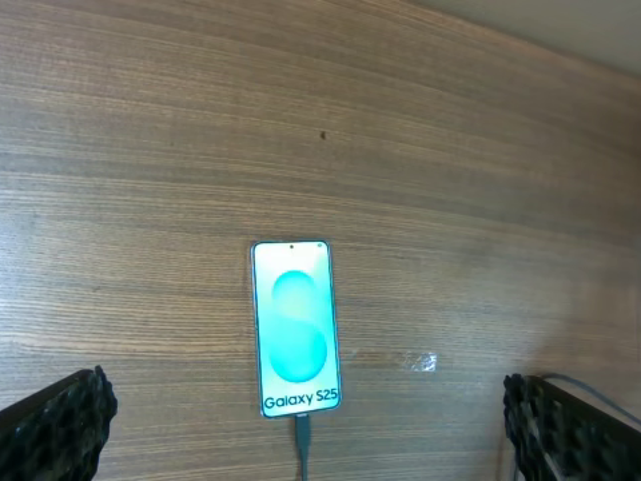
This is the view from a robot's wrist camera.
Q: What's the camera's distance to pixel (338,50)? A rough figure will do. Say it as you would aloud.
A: forty-three centimetres
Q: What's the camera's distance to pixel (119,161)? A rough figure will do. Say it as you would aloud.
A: thirty-five centimetres
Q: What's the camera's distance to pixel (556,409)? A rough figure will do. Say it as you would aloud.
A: eight centimetres
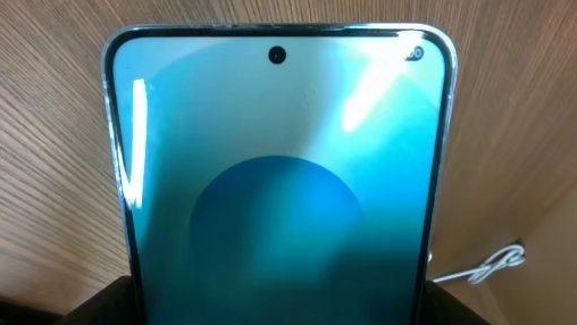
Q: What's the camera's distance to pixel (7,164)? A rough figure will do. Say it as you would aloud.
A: twenty-four centimetres
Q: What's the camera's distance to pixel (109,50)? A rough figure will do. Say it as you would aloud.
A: seven centimetres
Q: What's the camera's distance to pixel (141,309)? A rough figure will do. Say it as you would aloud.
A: nine centimetres
